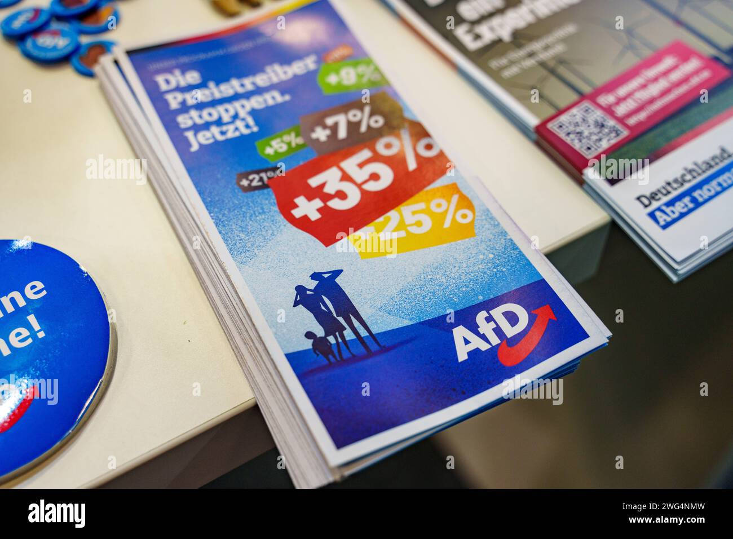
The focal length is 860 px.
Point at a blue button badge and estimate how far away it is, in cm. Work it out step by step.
Position in the image: (51, 43)
Edges: (21, 51), (78, 37)
Size in pixels = √((78 − 21)² + (51 − 37)²) = 59 px
Actual size ≈ 2.5 cm
Depth = focal length × actual size / size in pixels = 860 × 2.5 / 59 = 36.4 cm
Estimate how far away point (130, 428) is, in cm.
27.8
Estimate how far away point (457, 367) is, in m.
0.283
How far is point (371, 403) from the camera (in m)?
0.275
